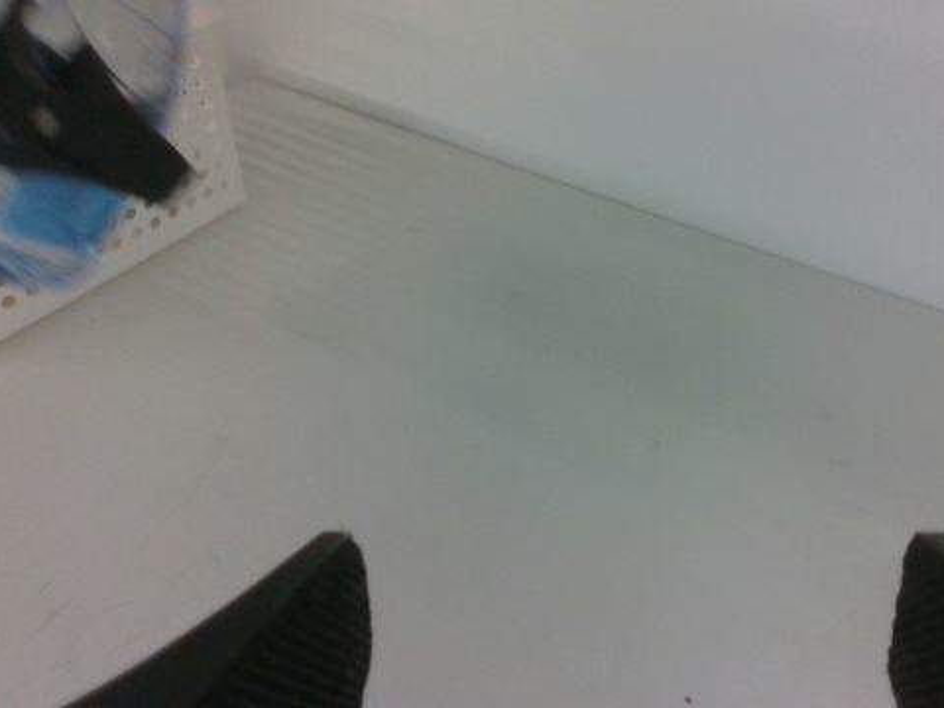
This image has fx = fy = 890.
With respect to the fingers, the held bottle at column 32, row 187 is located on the left.
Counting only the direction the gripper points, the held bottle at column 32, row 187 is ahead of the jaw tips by 0.22 m.
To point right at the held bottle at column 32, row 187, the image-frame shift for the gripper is up.
